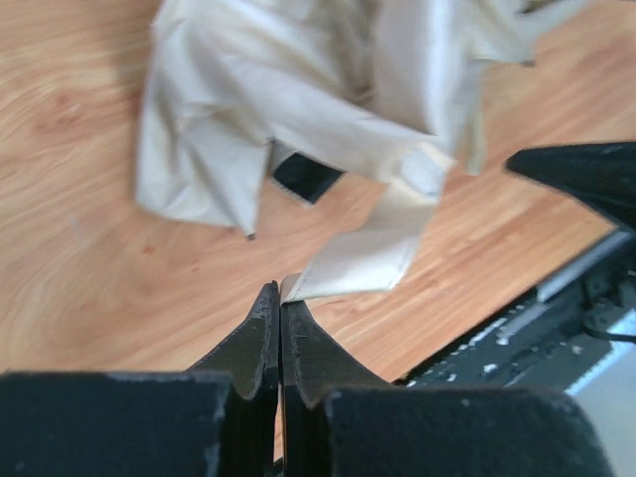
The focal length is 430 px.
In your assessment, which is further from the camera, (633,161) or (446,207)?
(446,207)

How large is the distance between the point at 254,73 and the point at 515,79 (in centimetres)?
26.8

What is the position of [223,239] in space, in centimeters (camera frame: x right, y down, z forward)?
(-6.2, 0.1, 27.4)

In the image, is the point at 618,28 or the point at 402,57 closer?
the point at 402,57

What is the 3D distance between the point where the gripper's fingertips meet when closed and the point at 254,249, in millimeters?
140

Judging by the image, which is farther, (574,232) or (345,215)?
(574,232)

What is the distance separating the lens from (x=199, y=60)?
0.626 feet

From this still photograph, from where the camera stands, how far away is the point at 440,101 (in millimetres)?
161

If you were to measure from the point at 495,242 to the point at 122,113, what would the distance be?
1.010 ft

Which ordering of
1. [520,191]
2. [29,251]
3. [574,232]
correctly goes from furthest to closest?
[574,232] > [520,191] > [29,251]

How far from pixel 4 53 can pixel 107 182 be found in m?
0.081

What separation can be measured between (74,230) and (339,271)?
18.0 centimetres

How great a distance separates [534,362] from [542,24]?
30.9 cm

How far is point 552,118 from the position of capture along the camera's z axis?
38.7 cm

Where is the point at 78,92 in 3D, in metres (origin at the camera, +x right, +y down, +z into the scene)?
(-0.132, -0.080, 0.226)

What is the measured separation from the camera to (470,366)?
0.388 meters

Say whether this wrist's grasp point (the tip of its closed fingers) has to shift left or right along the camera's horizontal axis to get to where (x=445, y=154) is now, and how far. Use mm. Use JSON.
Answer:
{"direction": "right", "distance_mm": 61}

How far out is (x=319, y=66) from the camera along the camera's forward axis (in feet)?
0.755

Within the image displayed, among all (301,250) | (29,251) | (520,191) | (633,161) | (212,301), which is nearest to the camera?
(633,161)

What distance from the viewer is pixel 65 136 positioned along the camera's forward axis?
0.742ft

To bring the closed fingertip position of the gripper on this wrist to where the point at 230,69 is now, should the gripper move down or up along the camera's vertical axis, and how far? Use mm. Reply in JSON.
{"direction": "up", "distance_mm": 92}

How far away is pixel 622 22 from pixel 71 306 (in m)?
0.508

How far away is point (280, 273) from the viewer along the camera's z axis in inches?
11.62

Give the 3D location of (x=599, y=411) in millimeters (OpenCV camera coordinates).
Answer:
(302, 187, 480)

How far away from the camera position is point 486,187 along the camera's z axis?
0.365 metres

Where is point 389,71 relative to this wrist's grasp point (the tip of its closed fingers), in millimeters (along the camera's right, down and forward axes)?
(41, -86, 25)

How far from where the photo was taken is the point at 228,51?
187mm
